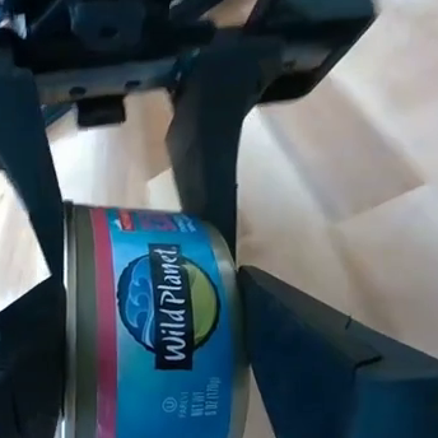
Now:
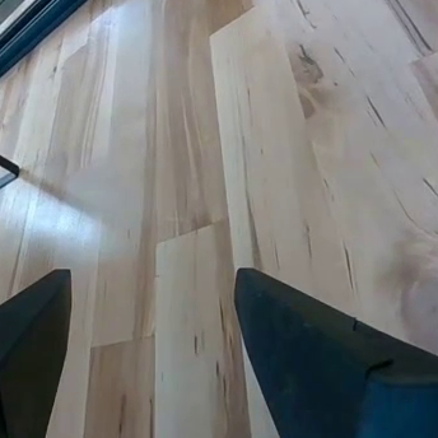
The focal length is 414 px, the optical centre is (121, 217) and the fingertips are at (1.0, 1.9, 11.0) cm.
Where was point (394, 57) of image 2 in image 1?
[311, 223]
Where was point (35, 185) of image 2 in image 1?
out of view
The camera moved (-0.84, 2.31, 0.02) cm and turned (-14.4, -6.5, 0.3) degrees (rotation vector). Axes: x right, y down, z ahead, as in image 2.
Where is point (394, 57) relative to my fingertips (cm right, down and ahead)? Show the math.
Match in image 1: (311, 223)
Lens distortion: small
Without the rotation = (311, 223) rotated by (14.4, 6.5, -0.3) degrees = (378, 113)
Disparity in y = 113 - 57 = 56 px
Pixels from centre = 113 - 217 = -104 px
Depth = (focal length * move down - pixels from centre * move ahead) / disparity = (414 * 2.31 - (-104) * 0.02) / 56 = (956.34 - (-2.08)) / 56 = 958.42 / 56 = 17.1 cm
Right of the camera ≈ 11.4 cm
Down from the camera ≈ -6.7 cm
Offset = (right, down, depth) - fingertips = (11.4, -6.7, 17.1) - (1.0, 1.9, 11.0) = (10.4, -8.6, 6.1) cm
Would closing now pinch that exact spot? no
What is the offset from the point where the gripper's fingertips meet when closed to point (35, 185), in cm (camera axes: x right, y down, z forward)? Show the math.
Match in image 1: out of view, so can't triangulate
Depth by eye ≈ 35.4 cm
Right of the camera = (x - centre x) * depth / focal length = (35 - 121) * 35.4 / 414 = -7.4 cm
Down from the camera = (y - centre y) * depth / focal length = (185 - 217) * 35.4 / 414 = -2.7 cm
Offset = (right, down, depth) - fingertips = (-7.4, -2.7, 35.4) - (1.0, 1.9, 11.0) = (-8.4, -4.6, 24.4) cm
Would closing now pinch that exact spot? no
